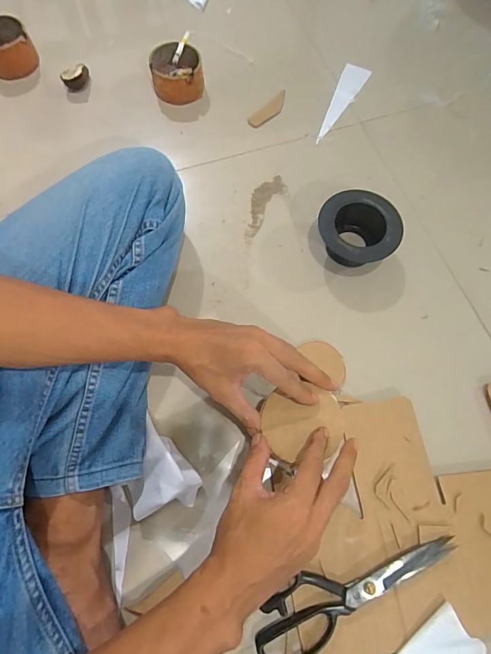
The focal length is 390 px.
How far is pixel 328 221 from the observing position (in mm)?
501

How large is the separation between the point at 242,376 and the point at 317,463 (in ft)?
0.347

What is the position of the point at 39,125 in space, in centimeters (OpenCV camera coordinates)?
(-34.2, -33.4, 63.9)

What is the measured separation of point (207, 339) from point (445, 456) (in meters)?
0.319

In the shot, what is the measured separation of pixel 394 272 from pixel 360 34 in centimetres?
51.1

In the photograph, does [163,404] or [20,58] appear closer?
[163,404]

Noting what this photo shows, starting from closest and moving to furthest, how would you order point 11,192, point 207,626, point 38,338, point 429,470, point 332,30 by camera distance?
point 207,626 → point 38,338 → point 429,470 → point 11,192 → point 332,30

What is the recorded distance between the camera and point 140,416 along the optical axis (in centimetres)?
44.1

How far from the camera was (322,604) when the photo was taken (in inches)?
15.55

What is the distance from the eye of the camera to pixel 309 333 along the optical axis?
51.0 cm

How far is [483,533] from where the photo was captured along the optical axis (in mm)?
420

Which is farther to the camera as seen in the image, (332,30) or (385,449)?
(332,30)

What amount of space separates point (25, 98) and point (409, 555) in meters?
0.864

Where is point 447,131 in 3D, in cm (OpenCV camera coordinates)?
(34.6, -33.4, 65.9)

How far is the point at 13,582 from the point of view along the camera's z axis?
30.9cm

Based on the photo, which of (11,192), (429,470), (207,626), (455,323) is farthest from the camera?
(11,192)

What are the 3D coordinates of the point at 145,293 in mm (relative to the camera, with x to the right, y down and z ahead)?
(-113, -38, 434)

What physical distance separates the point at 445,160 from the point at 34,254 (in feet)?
2.091

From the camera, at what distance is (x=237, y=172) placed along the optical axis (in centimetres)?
59.8

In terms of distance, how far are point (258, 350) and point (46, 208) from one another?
27.1 cm

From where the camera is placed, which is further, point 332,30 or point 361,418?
point 332,30

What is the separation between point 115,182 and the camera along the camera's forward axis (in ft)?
1.394

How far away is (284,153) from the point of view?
0.613m
